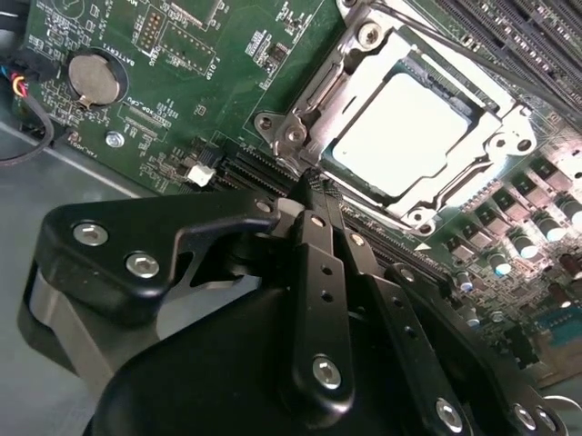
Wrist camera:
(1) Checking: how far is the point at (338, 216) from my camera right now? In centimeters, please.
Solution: 13.7
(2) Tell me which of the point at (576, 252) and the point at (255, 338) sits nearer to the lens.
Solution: point at (255, 338)
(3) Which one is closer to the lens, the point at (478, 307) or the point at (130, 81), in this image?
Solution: point at (130, 81)
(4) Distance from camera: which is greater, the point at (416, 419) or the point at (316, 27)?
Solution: point at (316, 27)
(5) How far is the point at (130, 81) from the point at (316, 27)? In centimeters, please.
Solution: 7.8
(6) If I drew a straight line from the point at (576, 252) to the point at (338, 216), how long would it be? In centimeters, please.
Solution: 13.6
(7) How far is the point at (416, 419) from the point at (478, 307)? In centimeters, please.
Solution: 17.4
